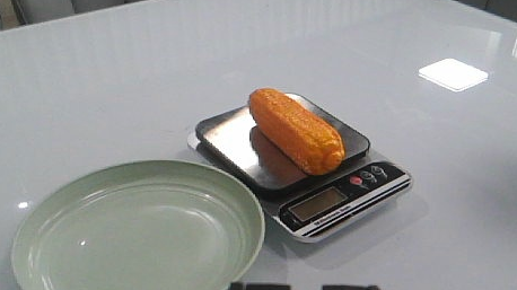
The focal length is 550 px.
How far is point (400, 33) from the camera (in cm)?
87.9
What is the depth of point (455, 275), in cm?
46.7
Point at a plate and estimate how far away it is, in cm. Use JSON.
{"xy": [140, 243], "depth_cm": 47.3}
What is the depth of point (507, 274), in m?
0.470
